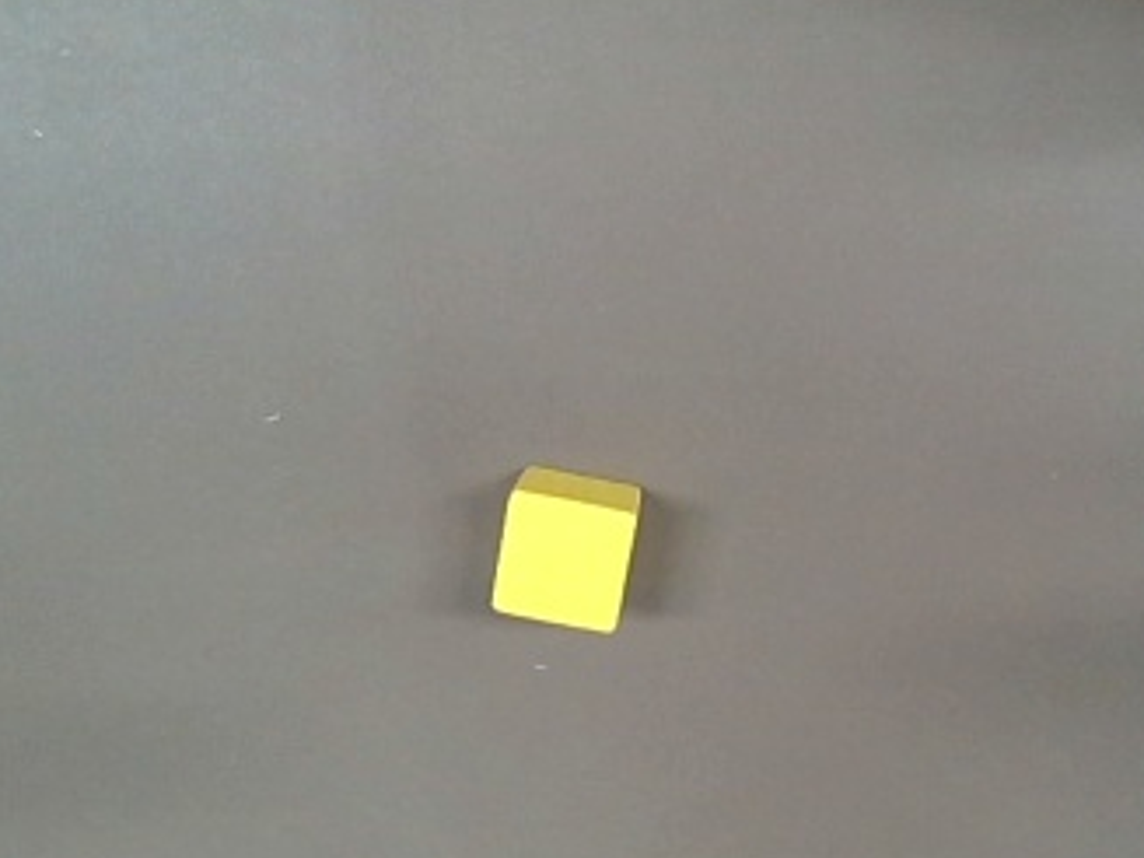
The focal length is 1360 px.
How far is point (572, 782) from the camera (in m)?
0.595
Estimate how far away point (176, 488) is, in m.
0.570
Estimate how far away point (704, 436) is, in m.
0.565
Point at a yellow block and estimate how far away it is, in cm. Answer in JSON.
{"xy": [572, 527], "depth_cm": 52.2}
